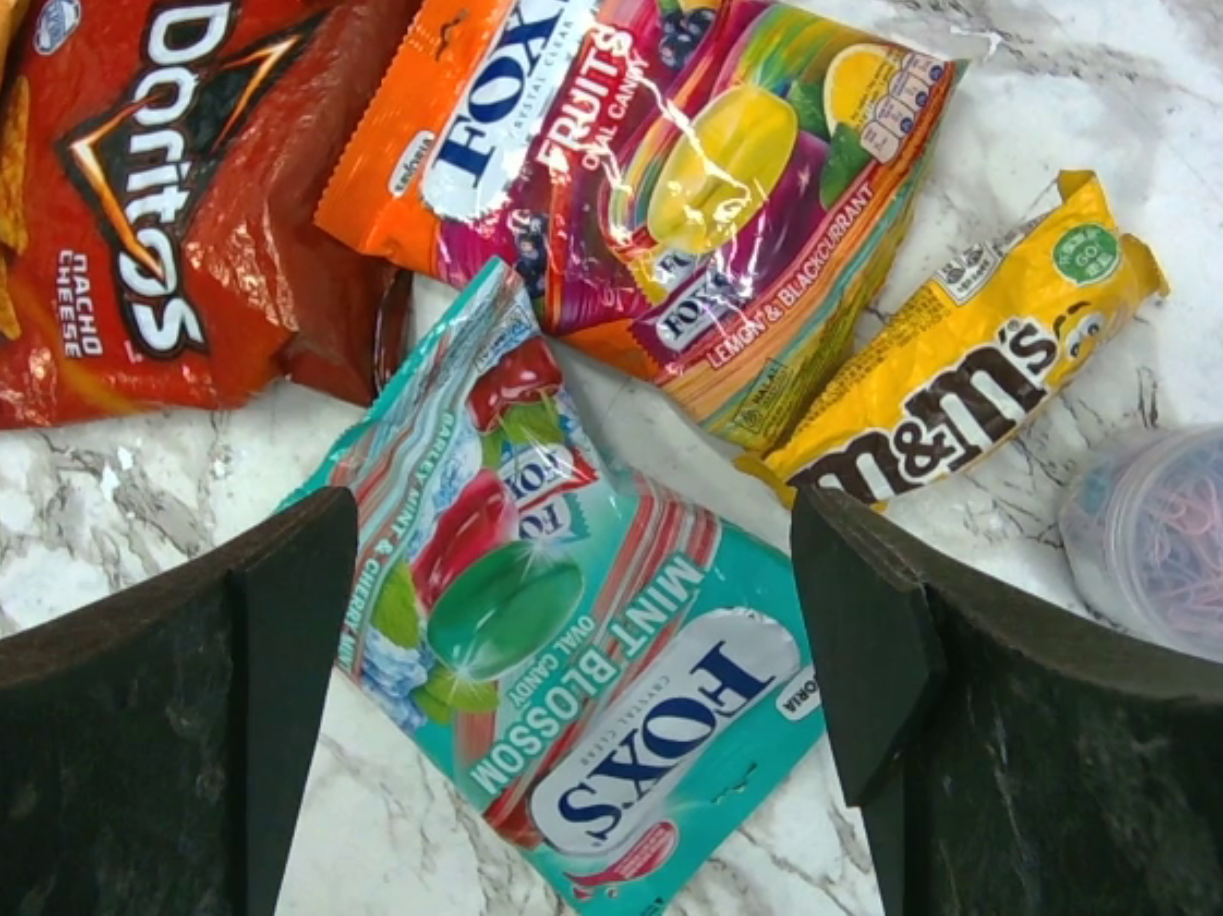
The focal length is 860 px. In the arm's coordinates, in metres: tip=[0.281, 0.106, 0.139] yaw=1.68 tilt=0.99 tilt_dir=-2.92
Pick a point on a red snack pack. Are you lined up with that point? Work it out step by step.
Red snack pack: at (151, 267)
Spot straight below the gripper: (634, 494)
Offset right in the image: about -0.156 m
Offset up in the image: about 0.073 m
Image right, in the arm's axes = (cos(yaw), sin(yaw)) = (cos(1.68), sin(1.68)) = (-0.109, 0.994)
Image up, in the arm's axes = (-sin(yaw), cos(yaw)) = (-0.994, -0.109)
Move = offset right * image right + offset up * image up = -0.156 * (-0.109, 0.994) + 0.073 * (-0.994, -0.109) = (-0.056, -0.163) m
Goal = tip + move = (0.281, 0.106) + (-0.056, -0.163) = (0.225, -0.057) m
Length of the move = sqrt((-0.056)^2 + (-0.163)^2) = 0.172 m
Lined up (within 0.02 m)? 0.172 >= 0.02, so no
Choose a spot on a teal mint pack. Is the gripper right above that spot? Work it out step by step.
Teal mint pack: at (587, 644)
Spot straight below the gripper: (634, 494)
Offset right in the image: about -0.015 m
Offset up in the image: about -0.041 m
Image right, in the arm's axes = (cos(yaw), sin(yaw)) = (cos(1.68), sin(1.68)) = (-0.109, 0.994)
Image up, in the arm's axes = (-sin(yaw), cos(yaw)) = (-0.994, -0.109)
Move = offset right * image right + offset up * image up = -0.015 * (-0.109, 0.994) + (-0.041) * (-0.994, -0.109) = (0.042, -0.010) m
Goal = tip + move = (0.281, 0.106) + (0.042, -0.010) = (0.323, 0.096) m
Length of the move = sqrt(0.042^2 + (-0.010)^2) = 0.043 m
Lined up (within 0.02 m)? 0.043 >= 0.02, so no
